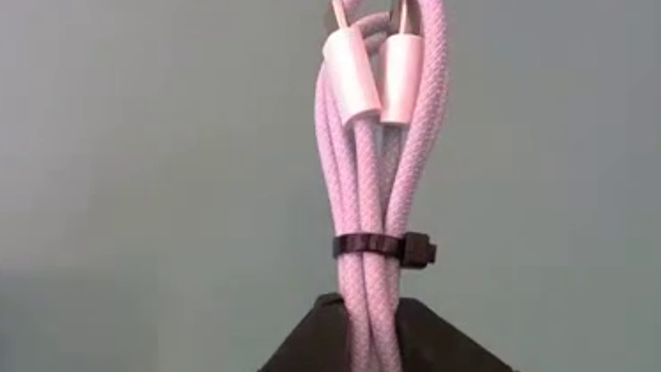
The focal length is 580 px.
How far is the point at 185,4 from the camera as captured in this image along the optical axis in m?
0.288

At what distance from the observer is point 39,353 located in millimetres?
251

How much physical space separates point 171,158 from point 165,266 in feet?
0.167

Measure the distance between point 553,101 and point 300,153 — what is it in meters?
0.115

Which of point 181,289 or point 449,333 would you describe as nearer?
point 449,333

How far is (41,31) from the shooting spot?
0.293 metres

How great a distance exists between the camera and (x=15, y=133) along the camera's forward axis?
0.920 ft

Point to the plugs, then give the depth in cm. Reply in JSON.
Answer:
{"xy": [401, 78], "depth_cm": 10.8}

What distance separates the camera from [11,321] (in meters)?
0.256

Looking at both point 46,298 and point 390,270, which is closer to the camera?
point 390,270

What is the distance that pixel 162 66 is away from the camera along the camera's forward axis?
281 mm

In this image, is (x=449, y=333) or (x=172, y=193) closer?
(x=449, y=333)

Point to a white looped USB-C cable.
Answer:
(371, 147)

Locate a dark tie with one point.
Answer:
(371, 245)

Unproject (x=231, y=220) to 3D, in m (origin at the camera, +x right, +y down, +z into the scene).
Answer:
(-0.045, 0.016, 0.259)

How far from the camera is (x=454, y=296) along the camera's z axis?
241 mm

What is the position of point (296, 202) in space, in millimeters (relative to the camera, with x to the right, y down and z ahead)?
(-15, 8, 258)

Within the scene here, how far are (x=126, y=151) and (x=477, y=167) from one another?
0.533ft

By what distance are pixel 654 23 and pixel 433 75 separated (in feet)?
0.681

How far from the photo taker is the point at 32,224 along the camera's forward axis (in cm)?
26.7
